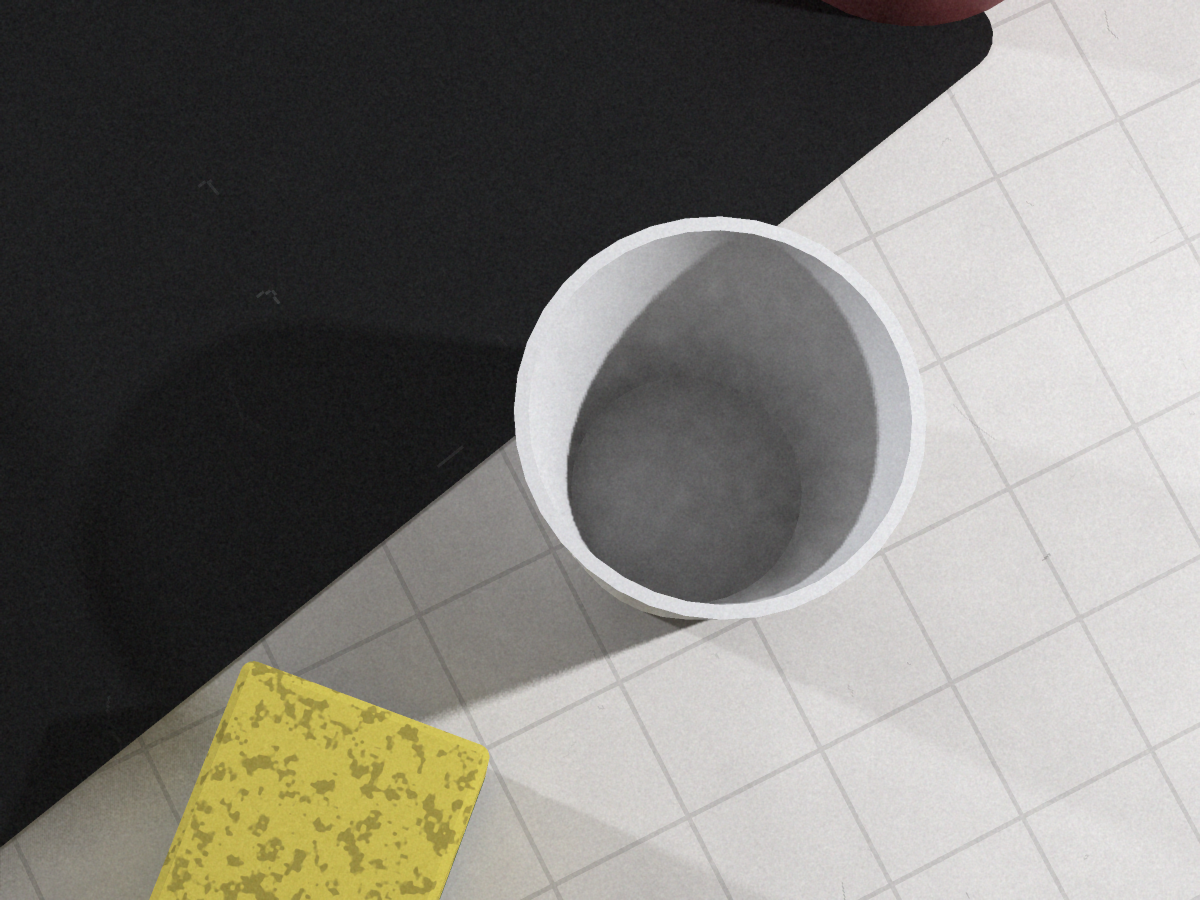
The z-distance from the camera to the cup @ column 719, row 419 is 63.8 centimeters.
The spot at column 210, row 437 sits 63.3 centimeters from the camera.
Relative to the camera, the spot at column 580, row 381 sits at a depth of 60.8 centimeters.
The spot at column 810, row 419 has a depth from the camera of 62.2 centimeters.
